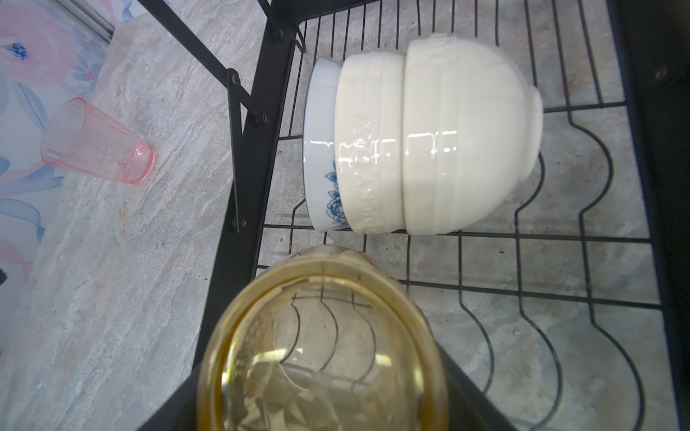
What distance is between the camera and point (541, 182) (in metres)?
0.19

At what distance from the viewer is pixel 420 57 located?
11.8 cm

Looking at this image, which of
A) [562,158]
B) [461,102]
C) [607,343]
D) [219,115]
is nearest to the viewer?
[461,102]

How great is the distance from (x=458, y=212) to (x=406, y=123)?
52mm

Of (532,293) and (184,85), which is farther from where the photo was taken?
(184,85)

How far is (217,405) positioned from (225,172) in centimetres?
28.0

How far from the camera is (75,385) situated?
307 mm

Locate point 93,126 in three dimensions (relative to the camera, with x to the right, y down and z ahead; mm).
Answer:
(-271, -98, 281)

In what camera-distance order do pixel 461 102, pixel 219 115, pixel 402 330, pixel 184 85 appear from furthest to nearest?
pixel 184 85
pixel 219 115
pixel 461 102
pixel 402 330

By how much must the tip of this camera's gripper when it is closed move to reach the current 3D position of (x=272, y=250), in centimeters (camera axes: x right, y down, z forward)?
(-5.6, -1.6, 16.3)

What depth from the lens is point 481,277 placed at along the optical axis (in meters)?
0.19

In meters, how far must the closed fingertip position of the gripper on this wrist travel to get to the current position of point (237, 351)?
0.04

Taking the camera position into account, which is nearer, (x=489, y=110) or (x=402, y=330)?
(x=402, y=330)

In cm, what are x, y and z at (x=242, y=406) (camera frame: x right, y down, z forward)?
(-2.3, 4.9, 6.6)

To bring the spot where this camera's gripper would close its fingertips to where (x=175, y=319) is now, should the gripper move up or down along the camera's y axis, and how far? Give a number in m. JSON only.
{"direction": "down", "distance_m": 0.062}

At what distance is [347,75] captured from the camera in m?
0.13

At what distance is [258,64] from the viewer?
0.754 ft

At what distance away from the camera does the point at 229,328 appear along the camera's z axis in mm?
65

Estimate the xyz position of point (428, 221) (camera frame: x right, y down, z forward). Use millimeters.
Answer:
(57, 3, 134)

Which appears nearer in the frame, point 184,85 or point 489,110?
point 489,110

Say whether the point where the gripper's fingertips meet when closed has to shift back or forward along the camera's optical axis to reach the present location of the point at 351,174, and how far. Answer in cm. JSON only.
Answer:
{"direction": "forward", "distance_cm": 3.3}

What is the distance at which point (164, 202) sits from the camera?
332mm

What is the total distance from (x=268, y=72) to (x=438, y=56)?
0.18 meters

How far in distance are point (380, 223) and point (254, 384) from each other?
0.10 m

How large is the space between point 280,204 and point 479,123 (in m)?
0.20

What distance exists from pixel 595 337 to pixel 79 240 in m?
0.61

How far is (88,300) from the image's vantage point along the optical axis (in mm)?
337
